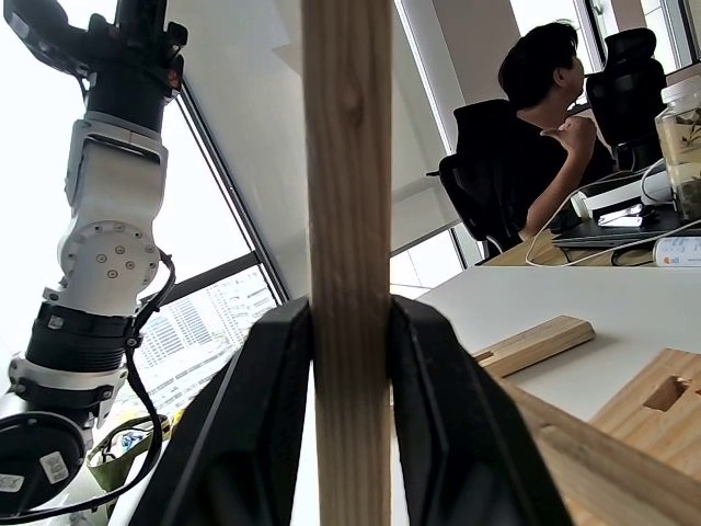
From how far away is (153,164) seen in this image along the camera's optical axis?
0.25 metres

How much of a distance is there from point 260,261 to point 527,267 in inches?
48.41

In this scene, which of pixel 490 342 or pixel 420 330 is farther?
pixel 490 342

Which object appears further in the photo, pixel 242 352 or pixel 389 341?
pixel 389 341

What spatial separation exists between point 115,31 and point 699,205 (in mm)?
680

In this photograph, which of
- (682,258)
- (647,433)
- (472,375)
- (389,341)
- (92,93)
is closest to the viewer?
(472,375)

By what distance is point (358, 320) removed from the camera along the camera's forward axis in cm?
8.8

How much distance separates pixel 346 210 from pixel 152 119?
9.53 inches

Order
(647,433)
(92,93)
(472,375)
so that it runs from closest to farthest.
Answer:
(472,375)
(647,433)
(92,93)

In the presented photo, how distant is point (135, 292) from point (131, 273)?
14 millimetres

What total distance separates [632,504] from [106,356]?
0.30 m

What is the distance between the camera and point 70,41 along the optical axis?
0.22 meters

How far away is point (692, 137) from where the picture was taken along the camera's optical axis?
42.6cm

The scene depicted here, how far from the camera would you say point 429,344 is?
69 millimetres

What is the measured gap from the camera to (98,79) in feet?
0.76

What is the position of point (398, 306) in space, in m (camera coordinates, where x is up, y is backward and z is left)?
(-0.006, -0.087, -0.013)

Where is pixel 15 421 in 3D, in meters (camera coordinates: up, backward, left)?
(-0.088, -0.207, 0.212)

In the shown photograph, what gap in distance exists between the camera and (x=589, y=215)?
663mm

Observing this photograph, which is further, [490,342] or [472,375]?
[490,342]

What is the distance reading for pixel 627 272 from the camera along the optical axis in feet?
1.44

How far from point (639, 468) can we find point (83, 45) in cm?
34.7

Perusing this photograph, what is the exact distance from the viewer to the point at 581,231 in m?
0.62

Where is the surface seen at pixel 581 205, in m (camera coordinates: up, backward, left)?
(0.158, -0.680, -0.471)
